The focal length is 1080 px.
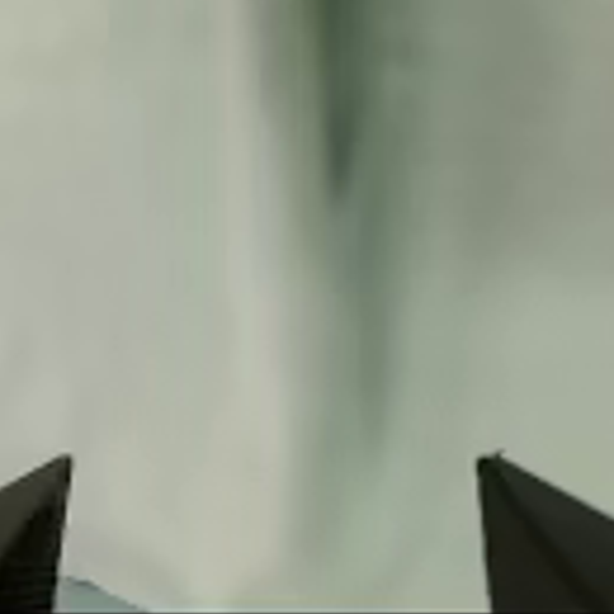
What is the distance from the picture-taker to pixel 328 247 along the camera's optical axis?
270 mm

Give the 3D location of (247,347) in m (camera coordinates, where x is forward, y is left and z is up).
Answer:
(0.301, 0.016, -0.011)

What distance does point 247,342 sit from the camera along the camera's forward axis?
0.986ft

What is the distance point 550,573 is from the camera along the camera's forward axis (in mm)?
163

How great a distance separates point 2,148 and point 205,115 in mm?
98

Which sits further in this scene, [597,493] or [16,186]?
[16,186]

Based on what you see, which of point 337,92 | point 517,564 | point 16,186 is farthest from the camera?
point 16,186

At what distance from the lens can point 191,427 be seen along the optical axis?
329 millimetres

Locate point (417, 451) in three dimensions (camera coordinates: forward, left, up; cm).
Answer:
(27.1, -2.7, -3.6)

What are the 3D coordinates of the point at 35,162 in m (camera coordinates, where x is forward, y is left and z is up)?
(0.340, 0.086, 0.046)

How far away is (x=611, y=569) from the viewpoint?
0.147 m

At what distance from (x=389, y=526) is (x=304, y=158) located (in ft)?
0.323

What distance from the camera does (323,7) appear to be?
247 millimetres

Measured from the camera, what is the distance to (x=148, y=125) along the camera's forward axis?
29.9cm

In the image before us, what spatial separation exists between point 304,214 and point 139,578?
0.540ft

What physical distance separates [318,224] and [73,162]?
97 mm

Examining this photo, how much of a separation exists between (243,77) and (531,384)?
0.104m

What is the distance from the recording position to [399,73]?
24.0cm

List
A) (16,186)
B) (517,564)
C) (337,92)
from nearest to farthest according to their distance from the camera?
(517,564) → (337,92) → (16,186)

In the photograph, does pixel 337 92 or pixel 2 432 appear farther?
pixel 2 432

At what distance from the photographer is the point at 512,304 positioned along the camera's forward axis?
240mm

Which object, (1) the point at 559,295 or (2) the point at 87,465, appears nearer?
(1) the point at 559,295

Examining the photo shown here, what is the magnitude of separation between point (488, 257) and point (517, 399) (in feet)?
0.109
